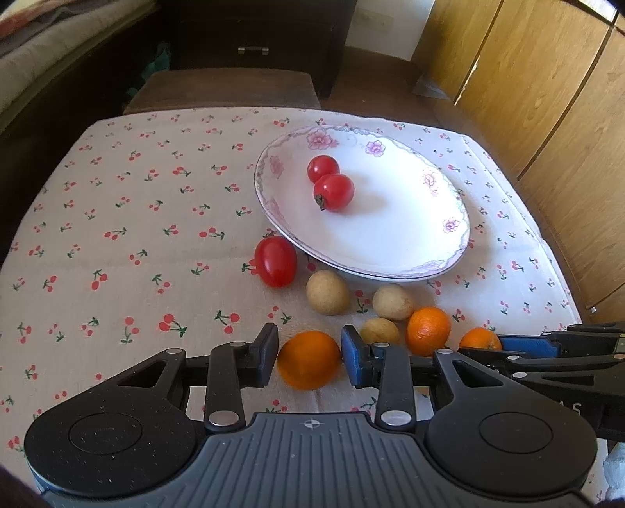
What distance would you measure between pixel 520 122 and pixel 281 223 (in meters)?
0.849

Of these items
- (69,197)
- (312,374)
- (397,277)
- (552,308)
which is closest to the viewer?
(312,374)

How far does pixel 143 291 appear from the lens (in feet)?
0.574

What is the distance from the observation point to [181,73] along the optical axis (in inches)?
14.78

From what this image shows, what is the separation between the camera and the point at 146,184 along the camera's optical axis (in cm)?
23.0

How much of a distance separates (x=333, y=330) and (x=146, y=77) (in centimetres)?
79.2

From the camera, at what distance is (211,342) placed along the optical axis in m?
0.168

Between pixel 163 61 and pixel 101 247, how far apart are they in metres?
0.738

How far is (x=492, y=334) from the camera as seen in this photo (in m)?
0.169

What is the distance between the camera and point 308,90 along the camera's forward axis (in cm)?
38.8

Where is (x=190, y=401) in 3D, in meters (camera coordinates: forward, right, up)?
(0.143, -0.069, -0.077)

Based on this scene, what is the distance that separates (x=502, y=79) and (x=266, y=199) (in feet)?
3.051

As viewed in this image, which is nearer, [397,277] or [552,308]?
[397,277]

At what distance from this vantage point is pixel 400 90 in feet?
3.598

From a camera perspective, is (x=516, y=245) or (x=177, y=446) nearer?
(x=177, y=446)

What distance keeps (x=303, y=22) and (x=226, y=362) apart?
922mm

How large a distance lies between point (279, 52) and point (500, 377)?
948mm

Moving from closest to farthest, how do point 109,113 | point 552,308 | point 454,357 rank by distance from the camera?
point 454,357 < point 552,308 < point 109,113

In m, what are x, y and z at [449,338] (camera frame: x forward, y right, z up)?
(0.200, 0.104, -0.056)

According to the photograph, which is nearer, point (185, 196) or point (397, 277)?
point (397, 277)

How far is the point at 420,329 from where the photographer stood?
0.175m

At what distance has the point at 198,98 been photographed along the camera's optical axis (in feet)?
1.087

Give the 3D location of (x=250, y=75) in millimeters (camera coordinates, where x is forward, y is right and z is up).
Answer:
(391, -98, 304)
